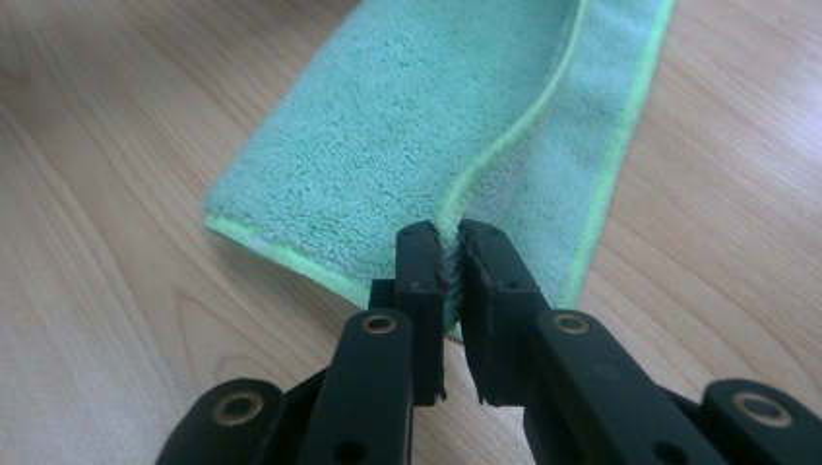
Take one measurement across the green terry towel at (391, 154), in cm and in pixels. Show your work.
Real span ~ 15.1 cm
Opposite edges: (241, 154), (623, 154)
Span in pixels = 623 - 241 = 382 px
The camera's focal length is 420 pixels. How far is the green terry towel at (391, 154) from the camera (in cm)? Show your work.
Depth = focal length * real span / span in pixels = 420 * 15.1 / 382 = 16.6 cm
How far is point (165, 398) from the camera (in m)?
0.131
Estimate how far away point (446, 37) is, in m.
0.191
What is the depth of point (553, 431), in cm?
6.3
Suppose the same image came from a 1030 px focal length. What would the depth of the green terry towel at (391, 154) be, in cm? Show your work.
Depth = focal length * real span / span in pixels = 1030 * 15.1 / 382 = 40.7 cm
